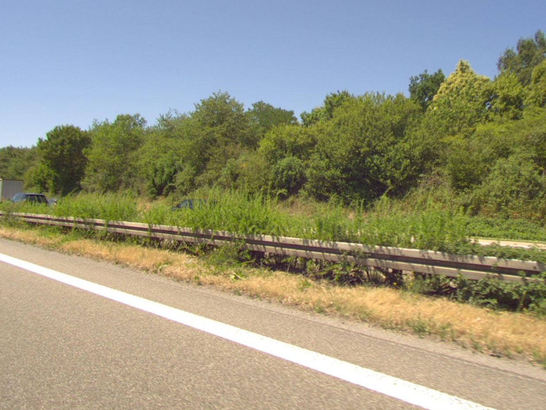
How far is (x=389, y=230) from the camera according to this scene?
6.29m

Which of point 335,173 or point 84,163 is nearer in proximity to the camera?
point 335,173

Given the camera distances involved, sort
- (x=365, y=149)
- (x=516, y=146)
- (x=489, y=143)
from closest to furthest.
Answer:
(x=516, y=146)
(x=489, y=143)
(x=365, y=149)

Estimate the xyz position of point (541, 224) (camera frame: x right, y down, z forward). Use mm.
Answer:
(14819, 1071, 23644)

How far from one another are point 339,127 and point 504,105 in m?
14.1

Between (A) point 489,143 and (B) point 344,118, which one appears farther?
(B) point 344,118

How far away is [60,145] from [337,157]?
56.2m

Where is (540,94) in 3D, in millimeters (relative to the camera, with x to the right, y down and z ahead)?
(21202, -8455, 33491)

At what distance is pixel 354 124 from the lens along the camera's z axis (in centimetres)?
3218

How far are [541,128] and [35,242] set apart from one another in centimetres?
2573

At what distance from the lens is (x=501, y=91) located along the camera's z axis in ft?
117

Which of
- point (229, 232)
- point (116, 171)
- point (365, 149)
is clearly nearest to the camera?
point (229, 232)

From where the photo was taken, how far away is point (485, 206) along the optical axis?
2663 cm

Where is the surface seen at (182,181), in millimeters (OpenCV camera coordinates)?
(-10125, -2568, 50291)

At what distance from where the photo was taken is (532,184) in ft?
79.6

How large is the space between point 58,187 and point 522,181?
74.4 meters

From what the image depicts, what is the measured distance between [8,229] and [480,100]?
31367mm

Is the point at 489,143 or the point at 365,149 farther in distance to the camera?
the point at 365,149

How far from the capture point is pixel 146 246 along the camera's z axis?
11703 mm

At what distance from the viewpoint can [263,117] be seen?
5929 centimetres

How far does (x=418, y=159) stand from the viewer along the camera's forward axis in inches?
1226

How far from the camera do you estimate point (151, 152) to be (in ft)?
190

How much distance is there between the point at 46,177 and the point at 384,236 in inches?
3259
